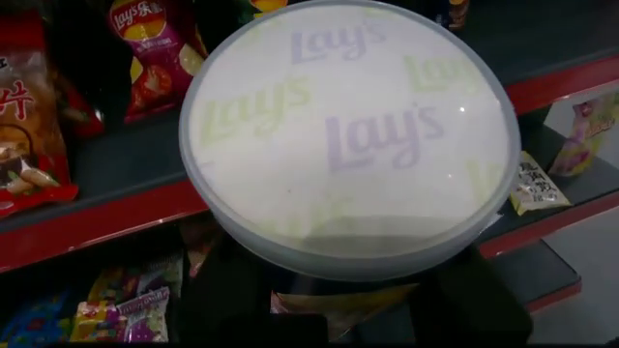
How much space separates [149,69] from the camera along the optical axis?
0.445m

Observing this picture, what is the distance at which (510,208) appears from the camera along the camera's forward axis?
77.2cm

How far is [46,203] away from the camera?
34.6 cm

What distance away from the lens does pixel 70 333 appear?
26.41 inches

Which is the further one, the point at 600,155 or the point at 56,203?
the point at 600,155

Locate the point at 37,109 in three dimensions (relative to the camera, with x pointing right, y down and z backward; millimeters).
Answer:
(-322, -84, -372)

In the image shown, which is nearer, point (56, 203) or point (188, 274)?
point (56, 203)

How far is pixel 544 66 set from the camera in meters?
0.413

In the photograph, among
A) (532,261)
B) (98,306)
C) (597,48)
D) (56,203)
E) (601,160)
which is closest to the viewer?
(56,203)

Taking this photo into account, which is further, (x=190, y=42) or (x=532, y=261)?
(x=532, y=261)

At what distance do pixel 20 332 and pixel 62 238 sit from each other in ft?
1.847

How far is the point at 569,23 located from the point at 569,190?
0.463 m

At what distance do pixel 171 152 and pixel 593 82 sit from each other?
1.866 feet

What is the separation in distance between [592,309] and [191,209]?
1.398 m

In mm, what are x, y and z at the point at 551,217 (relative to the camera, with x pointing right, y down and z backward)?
(585, 91, -756)

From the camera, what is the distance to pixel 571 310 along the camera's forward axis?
1092 mm

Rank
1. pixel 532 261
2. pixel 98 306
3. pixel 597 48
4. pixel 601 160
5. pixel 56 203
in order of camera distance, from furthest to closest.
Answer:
pixel 532 261 → pixel 601 160 → pixel 98 306 → pixel 597 48 → pixel 56 203

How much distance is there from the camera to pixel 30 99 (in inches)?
14.57

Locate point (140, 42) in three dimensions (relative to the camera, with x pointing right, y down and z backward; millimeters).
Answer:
(-231, -189, -430)

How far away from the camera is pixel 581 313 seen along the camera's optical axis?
108.6 centimetres

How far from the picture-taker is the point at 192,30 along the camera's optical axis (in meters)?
0.488

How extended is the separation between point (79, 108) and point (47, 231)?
211 millimetres

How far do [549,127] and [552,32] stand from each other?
0.424m
